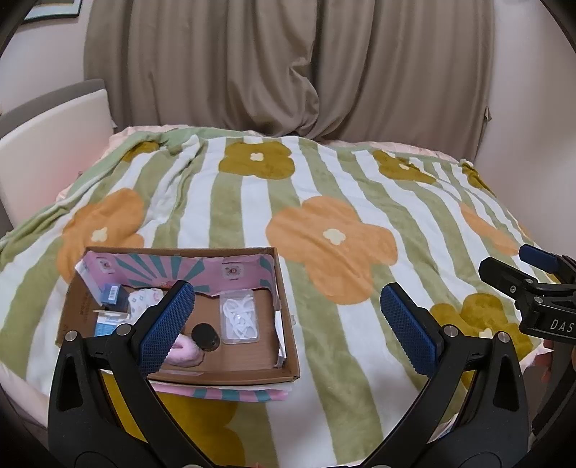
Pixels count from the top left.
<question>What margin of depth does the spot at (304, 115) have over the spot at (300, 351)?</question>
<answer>about 0.585 meters</answer>
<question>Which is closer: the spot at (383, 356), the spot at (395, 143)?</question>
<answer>the spot at (383, 356)</answer>
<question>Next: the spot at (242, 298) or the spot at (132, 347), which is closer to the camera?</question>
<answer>the spot at (132, 347)</answer>
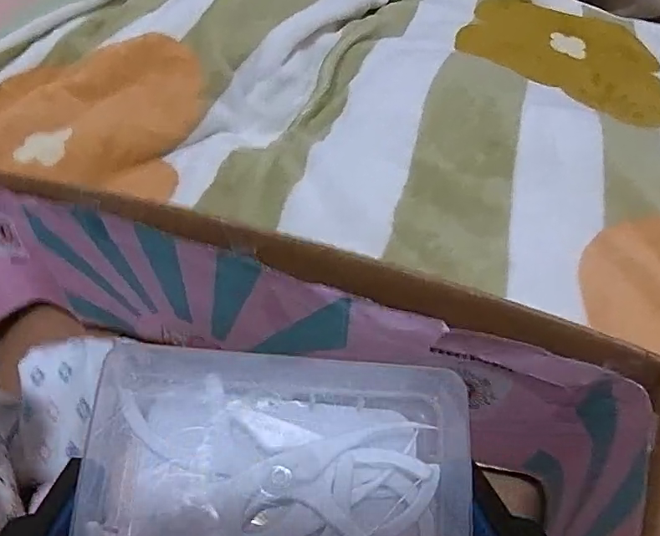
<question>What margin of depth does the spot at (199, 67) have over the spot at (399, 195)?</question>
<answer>about 0.064 meters</answer>
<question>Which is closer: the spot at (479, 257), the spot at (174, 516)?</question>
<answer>the spot at (174, 516)</answer>
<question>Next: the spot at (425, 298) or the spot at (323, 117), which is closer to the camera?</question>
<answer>the spot at (425, 298)</answer>
